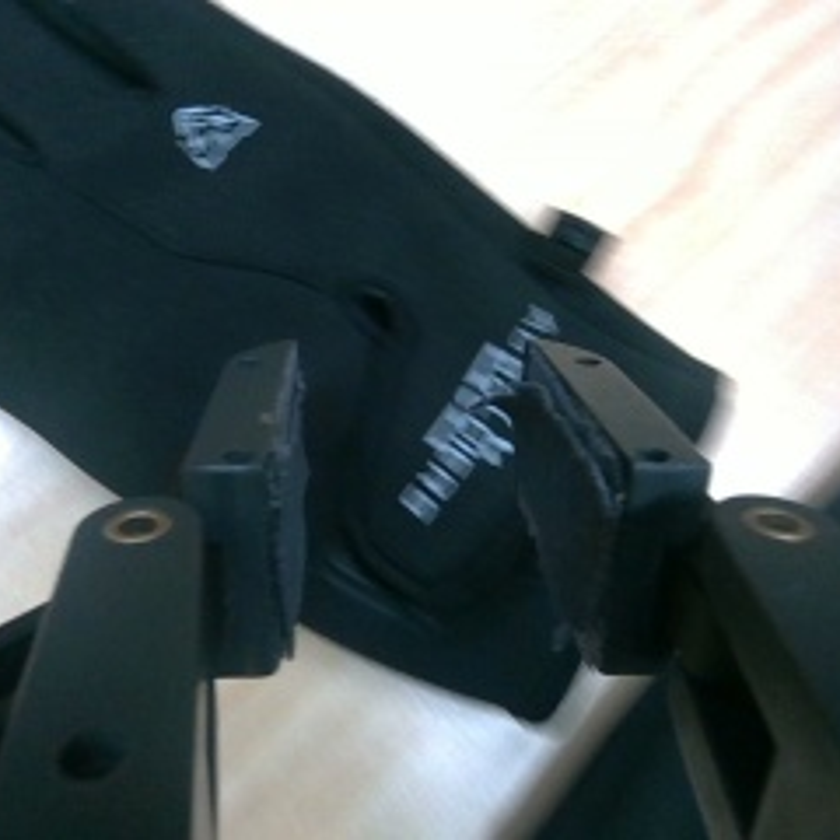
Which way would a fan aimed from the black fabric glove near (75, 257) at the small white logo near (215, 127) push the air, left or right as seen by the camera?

right

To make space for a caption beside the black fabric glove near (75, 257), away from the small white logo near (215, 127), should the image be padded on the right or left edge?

left

